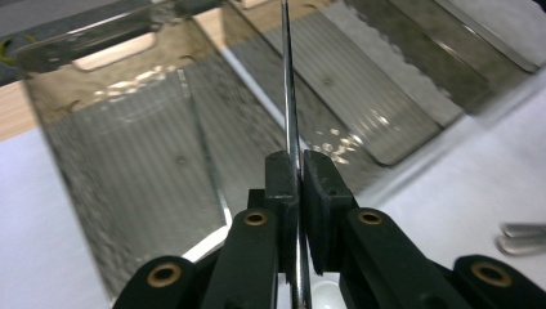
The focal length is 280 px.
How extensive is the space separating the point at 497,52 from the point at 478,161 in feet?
0.378

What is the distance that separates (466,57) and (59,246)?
444 millimetres

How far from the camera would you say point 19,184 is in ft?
0.844

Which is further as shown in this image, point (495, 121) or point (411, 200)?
point (495, 121)

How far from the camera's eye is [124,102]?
30.8 centimetres

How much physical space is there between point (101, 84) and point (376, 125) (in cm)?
31.4

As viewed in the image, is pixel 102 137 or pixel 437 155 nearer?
pixel 102 137

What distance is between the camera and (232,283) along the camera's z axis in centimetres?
5.1

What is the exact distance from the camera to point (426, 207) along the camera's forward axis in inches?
11.02

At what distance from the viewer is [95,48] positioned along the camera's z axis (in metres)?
0.290

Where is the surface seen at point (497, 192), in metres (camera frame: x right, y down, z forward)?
(0.238, 0.040, 0.294)

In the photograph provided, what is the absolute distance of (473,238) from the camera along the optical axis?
0.883 ft

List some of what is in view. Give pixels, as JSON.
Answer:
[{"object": "thin metal chopstick", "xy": [290, 97]}]

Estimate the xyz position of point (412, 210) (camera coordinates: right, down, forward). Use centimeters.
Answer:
(13.9, 5.6, 27.7)

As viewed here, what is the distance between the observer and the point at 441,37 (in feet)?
1.046

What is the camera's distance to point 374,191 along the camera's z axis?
284 millimetres

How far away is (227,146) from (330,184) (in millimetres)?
224

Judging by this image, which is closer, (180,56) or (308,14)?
(180,56)
